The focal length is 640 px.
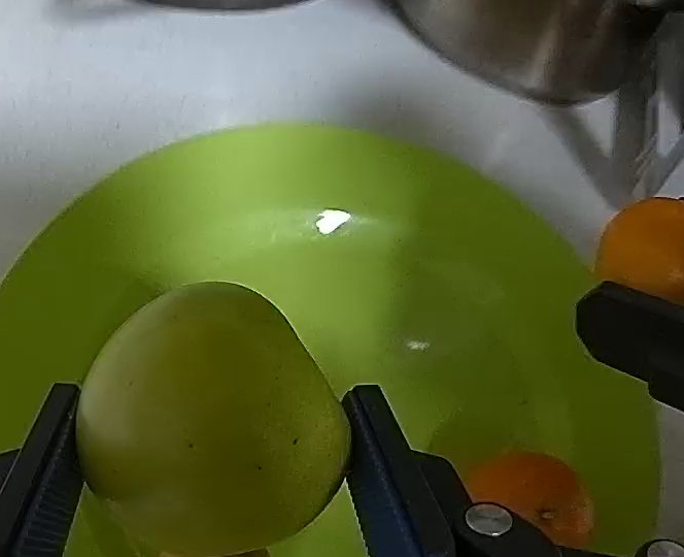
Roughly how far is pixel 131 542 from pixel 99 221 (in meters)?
0.101

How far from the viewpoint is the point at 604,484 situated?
0.188m

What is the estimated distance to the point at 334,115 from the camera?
0.268 meters

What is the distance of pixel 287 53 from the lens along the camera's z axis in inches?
11.23

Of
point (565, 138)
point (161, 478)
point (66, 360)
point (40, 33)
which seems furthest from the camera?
point (565, 138)

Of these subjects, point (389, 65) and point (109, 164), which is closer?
point (109, 164)

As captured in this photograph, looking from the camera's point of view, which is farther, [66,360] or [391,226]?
[391,226]

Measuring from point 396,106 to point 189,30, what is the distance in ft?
0.346

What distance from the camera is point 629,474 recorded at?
7.42 inches

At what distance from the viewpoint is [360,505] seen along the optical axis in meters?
0.104

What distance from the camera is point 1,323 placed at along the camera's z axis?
0.540ft

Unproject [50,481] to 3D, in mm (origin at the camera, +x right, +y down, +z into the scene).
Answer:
(-42, 31, 83)

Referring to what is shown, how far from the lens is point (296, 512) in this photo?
0.096 metres

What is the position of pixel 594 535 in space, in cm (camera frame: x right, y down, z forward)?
(8.3, 8.0, 17.8)

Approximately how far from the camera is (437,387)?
0.205m

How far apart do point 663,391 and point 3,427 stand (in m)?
0.160

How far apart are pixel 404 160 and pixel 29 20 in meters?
0.195
